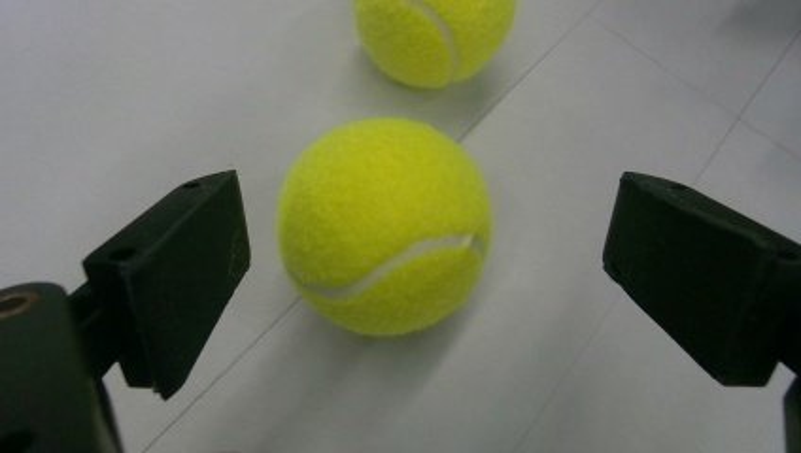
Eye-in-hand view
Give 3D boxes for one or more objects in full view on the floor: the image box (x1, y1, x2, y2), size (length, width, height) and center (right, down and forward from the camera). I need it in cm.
1. yellow tennis ball: [278, 119, 491, 336], [5.6, 5.5, 6.3], [-0.5, 0.6, 12.9] cm

